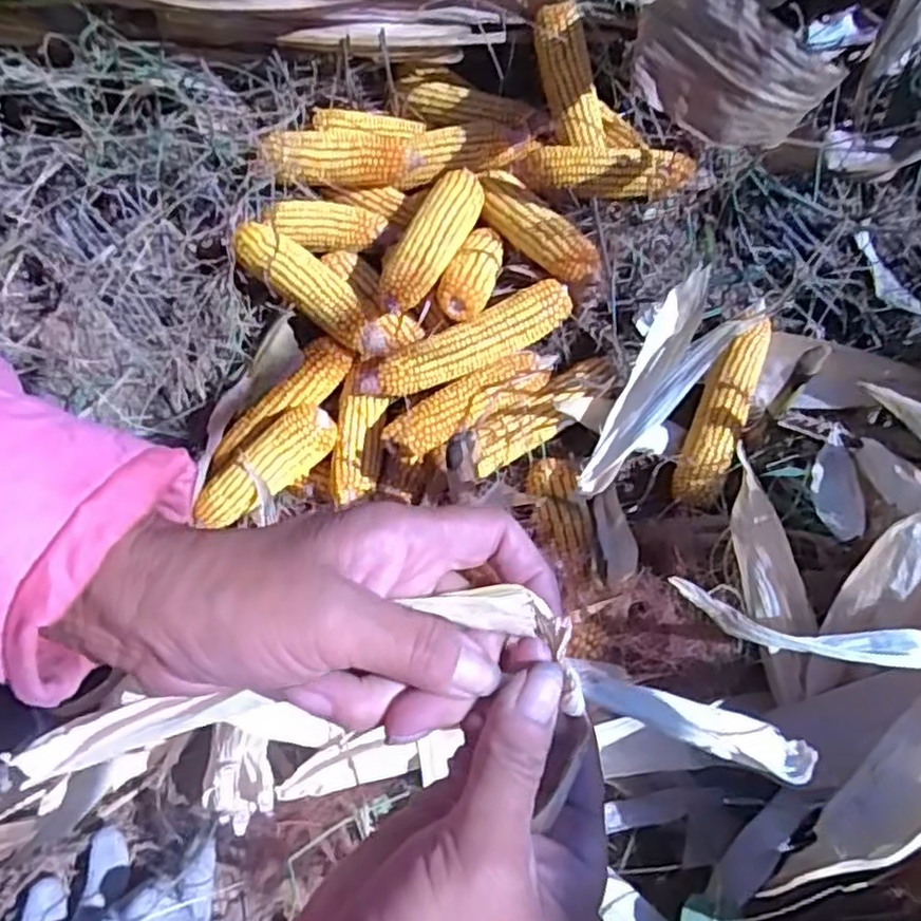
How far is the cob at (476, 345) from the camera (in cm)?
70.6
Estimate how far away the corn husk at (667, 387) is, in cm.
68.7
